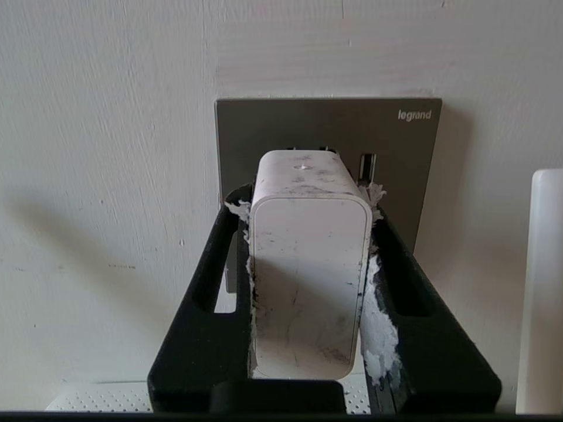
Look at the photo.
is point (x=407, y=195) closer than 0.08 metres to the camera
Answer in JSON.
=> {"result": false}
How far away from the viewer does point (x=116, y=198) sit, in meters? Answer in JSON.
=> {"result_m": 0.184}
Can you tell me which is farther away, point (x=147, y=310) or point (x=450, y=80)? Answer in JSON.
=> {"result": "point (x=147, y=310)"}
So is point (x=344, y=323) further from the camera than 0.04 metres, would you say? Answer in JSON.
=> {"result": true}
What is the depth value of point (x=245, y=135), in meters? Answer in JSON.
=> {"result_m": 0.165}
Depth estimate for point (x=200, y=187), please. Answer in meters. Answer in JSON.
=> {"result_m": 0.182}
